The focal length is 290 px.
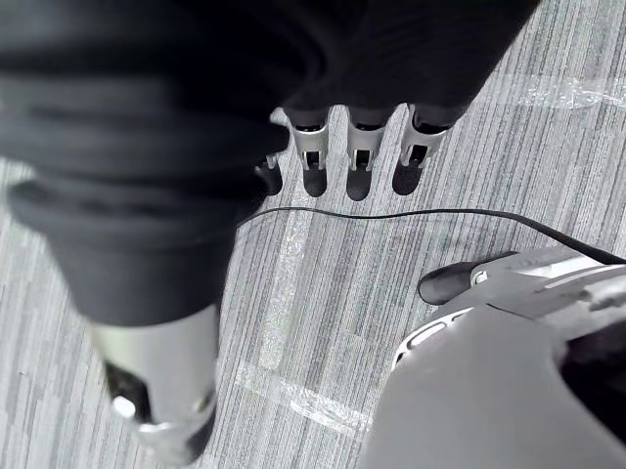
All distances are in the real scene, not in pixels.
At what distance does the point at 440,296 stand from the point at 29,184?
1.789 feet

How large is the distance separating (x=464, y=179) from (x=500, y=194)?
6.4cm

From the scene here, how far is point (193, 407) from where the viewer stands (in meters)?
0.068

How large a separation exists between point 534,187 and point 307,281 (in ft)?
1.430

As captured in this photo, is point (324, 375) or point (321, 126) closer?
point (321, 126)

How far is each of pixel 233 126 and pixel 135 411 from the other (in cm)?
6.2

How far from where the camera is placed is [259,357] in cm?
65.2

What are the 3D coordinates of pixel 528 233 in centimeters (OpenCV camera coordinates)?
(37.5, -2.2, 49.5)

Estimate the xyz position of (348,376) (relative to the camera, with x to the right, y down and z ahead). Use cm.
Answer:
(8.6, 25.9, 58.7)

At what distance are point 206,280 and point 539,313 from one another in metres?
0.138

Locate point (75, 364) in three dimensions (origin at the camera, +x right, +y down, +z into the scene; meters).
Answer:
(-0.681, 0.353, 0.873)

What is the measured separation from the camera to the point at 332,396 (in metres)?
0.598

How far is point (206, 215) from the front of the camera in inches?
2.11

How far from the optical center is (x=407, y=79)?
7.5cm

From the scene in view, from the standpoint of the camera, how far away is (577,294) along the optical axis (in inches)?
5.16

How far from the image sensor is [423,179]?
0.552 meters

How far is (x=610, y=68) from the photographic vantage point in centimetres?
46.1

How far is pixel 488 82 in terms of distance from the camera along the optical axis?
522 mm

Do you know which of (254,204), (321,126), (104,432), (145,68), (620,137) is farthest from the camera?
(104,432)

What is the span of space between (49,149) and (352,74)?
0.062 m

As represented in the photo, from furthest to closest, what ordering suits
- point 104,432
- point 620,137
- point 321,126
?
point 104,432 → point 620,137 → point 321,126

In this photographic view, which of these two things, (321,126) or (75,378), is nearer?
(321,126)

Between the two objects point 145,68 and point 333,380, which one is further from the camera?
point 333,380
